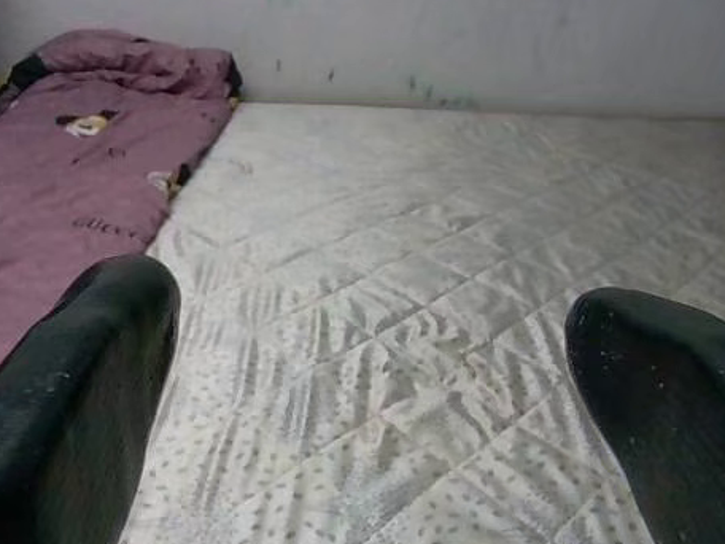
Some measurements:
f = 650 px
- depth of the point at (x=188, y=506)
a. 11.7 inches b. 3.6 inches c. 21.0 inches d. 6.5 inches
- c.
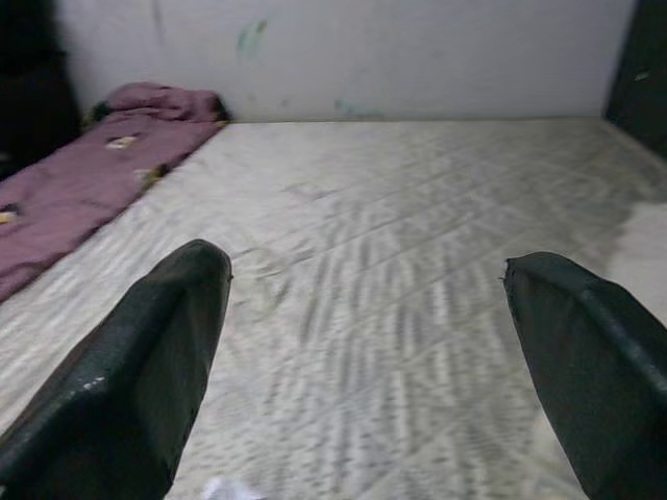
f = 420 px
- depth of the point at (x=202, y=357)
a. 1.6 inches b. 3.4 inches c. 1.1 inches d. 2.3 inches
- b.
